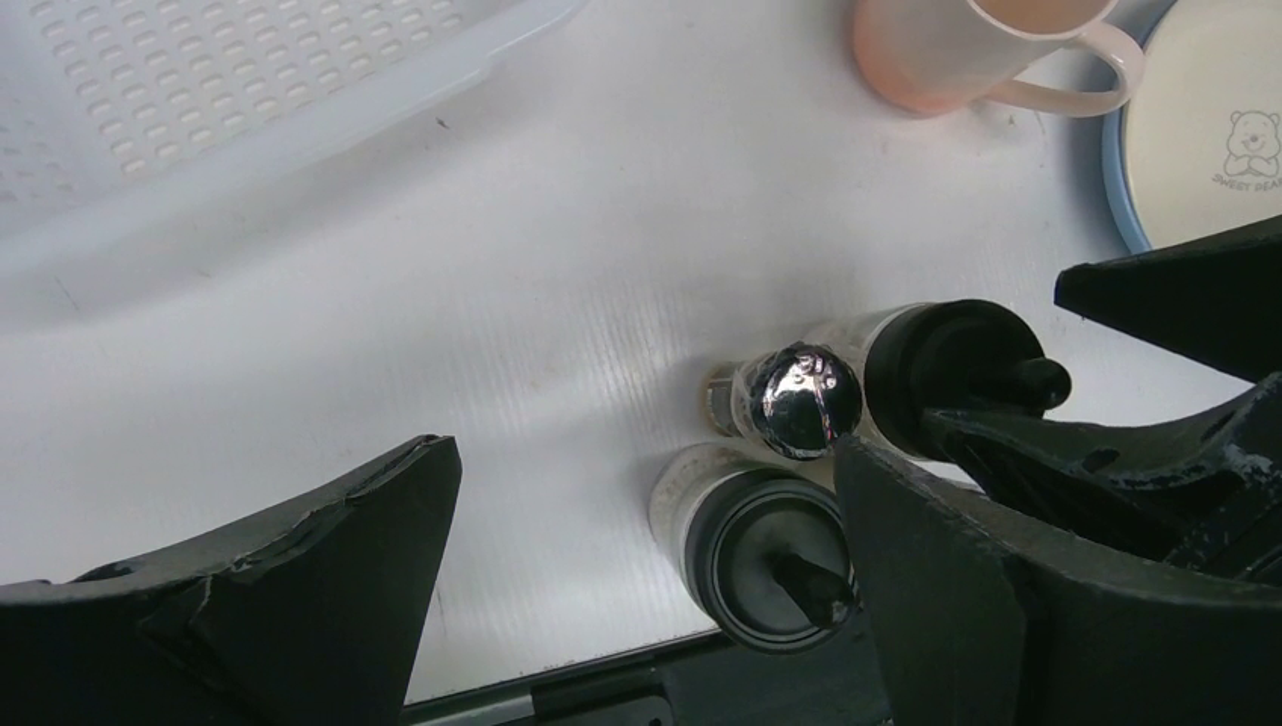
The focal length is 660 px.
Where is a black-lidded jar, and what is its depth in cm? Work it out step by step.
Pixel: (746, 521)
Edge pixels: (717, 623), (792, 472)
Size in pixels = √((792 − 717)² + (623 − 472)²) = 169 px
Physical size ≈ 5.7 cm
Depth = focal length × physical size ÷ size in pixels = 660 × 5.7 ÷ 169 = 22.3 cm
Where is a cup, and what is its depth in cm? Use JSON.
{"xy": [945, 52], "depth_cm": 28.8}
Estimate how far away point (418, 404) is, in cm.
31.4
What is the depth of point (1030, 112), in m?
0.362
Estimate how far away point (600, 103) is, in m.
0.328
